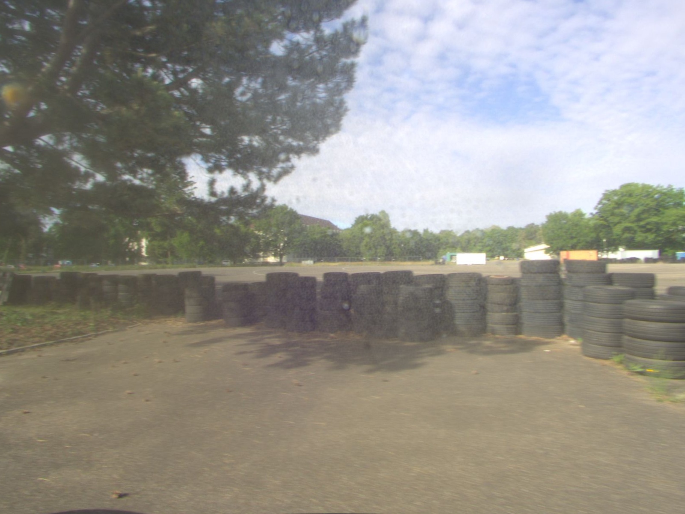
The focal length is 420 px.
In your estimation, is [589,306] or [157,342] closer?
[589,306]

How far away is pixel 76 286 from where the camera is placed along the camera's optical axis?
1389 cm

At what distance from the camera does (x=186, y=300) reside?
1173cm

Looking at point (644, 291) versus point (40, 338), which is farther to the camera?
point (40, 338)

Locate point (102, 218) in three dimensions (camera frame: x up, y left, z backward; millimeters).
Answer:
(730, 4736, -8197)

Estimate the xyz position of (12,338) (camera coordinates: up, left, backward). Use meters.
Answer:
(-1.36, 5.73, -7.12)

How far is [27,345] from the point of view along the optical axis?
278 inches

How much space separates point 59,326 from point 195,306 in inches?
109

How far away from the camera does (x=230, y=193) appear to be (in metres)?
12.8

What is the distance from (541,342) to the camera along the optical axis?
7.01 m

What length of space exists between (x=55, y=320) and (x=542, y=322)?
9.11 metres

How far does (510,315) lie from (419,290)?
5.82 feet

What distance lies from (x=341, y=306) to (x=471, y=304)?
2513 mm

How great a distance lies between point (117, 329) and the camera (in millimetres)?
8781

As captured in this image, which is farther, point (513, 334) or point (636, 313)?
point (513, 334)

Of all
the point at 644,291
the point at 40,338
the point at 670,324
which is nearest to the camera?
the point at 670,324

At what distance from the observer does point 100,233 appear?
47.7ft

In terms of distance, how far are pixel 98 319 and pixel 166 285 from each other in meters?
2.60

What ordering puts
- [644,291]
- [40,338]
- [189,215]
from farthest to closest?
[189,215], [40,338], [644,291]

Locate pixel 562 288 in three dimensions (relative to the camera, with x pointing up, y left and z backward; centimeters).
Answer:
(-53, -380, -735)

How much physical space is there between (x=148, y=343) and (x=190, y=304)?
2.67 m

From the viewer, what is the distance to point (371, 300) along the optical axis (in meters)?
8.19

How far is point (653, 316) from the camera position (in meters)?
4.86
